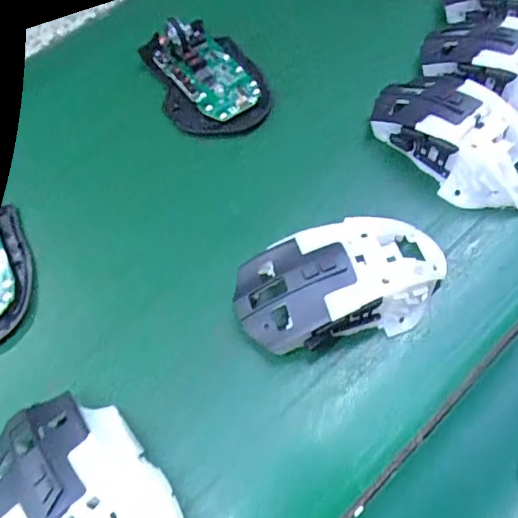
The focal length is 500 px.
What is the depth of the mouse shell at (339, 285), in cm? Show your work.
Edge pixels: (232, 300), (447, 264)
Physical span: about 11.7 cm
Apparent span = sqrt((447 - 232)^2 + (300 - 264)^2) = 218 px
Distance from the camera = focal length * physical span / apparent span = 500 * 11.7 / 218 = 26.8 cm
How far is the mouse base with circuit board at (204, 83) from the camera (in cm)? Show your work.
Edge pixels: (164, 23), (258, 127)
Physical span: about 10.0 cm
Apparent span = sqrt((258 - 164)^2 + (127 - 23)^2) = 140 px
Distance from the camera = focal length * physical span / apparent span = 500 * 10.0 / 140 = 35.7 cm
